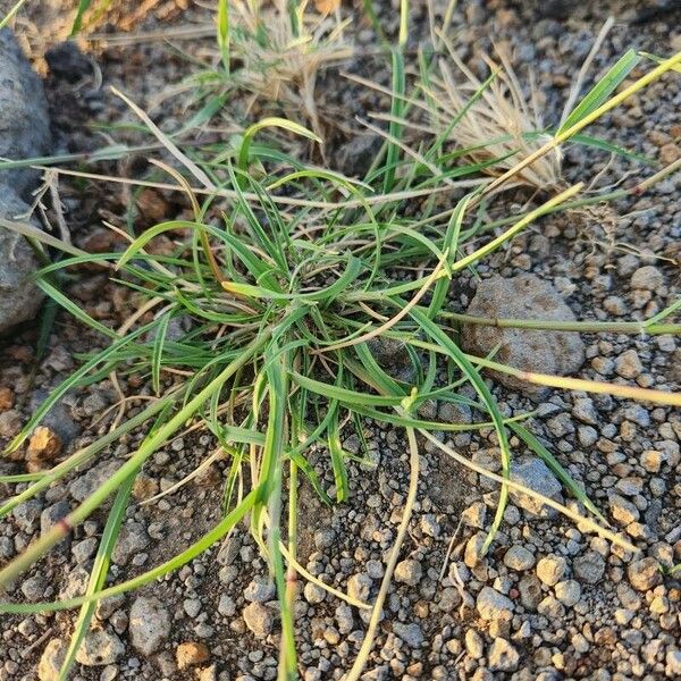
Prompt: The small stone located at column 149, row 624 is how far from the camera?
Response: 0.422 m.

Prompt: Estimate the camera's range to the green grass blade located at column 98, row 572.
Response: 0.405 m.

Prompt: The large grey rock located at column 522, row 339 — how wide is it in reality?
Response: 0.047 m.

Prompt: What width must the gripper clear to close on the small stone located at column 149, row 624?
Response: 0.014 m.

Prompt: How long is it, the small stone located at column 149, row 624?
Response: 0.020 m.

Prompt: How far does the camera sit from the large grey rock located at column 522, row 339?
Response: 0.456 m.

